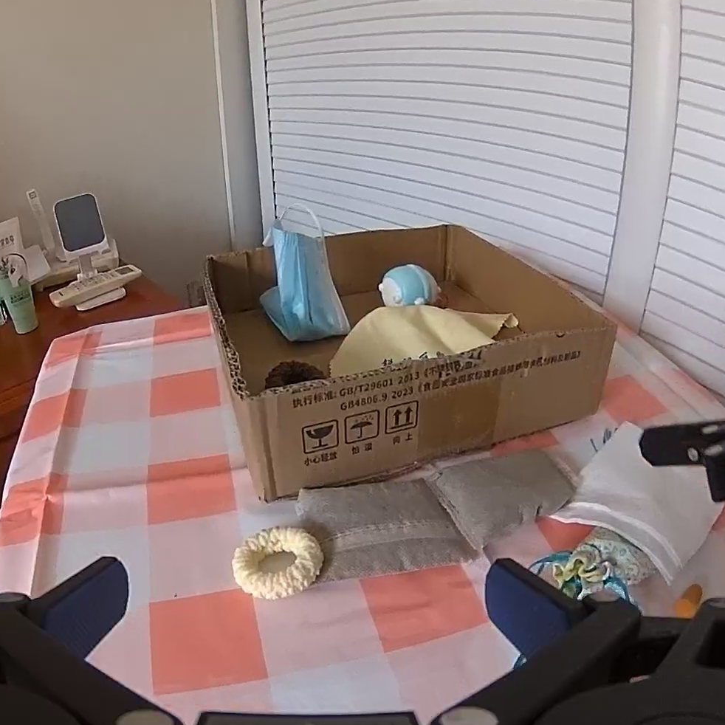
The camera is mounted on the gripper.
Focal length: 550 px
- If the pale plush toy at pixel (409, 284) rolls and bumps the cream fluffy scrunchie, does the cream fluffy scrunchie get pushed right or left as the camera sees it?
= left
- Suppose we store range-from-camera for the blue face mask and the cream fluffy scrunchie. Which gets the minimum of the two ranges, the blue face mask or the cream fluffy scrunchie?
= the cream fluffy scrunchie
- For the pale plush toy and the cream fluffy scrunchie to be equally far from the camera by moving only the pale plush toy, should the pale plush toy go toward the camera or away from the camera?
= toward the camera
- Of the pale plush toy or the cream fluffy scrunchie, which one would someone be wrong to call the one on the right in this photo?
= the cream fluffy scrunchie
